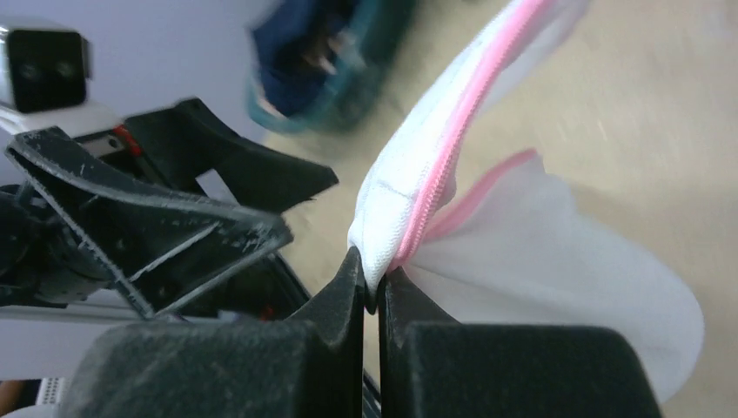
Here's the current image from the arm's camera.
Q1. If I'm looking through this camera, how far away is the point at (22, 192)?
A. 11.8 centimeters B. 22.3 centimeters
A1. B. 22.3 centimeters

Q2. From the camera's point of view, is the point at (672, 89) more than 14 centimeters away?
A. No B. Yes
A2. B. Yes

Q3. Need to know how much deeper the point at (298, 69) is than the point at (390, 272).
A. 97.8 centimeters B. 19.0 centimeters C. 56.6 centimeters D. 32.8 centimeters
A3. D. 32.8 centimeters

Q4. The point at (390, 272) and the point at (672, 89): distance?
A. 27.3 centimeters B. 13.6 centimeters C. 55.0 centimeters D. 110.6 centimeters
A4. A. 27.3 centimeters

Q5. How much is the distance from the point at (302, 94) to the point at (298, 69)?
A. 4.6 centimeters B. 2.2 centimeters C. 9.4 centimeters
A5. A. 4.6 centimeters

